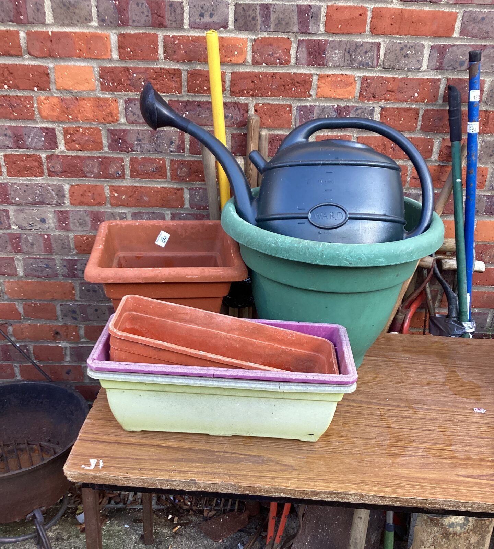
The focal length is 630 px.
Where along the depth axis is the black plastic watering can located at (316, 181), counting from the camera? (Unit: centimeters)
125 centimeters
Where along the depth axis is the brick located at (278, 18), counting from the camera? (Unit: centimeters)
156 centimeters
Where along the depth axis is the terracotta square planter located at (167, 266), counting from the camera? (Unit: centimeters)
161 centimeters
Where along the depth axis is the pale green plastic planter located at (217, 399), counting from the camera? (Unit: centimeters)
117 centimeters
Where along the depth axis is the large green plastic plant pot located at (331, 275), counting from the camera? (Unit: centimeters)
122 centimeters
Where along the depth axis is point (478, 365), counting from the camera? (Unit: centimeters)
151 centimeters
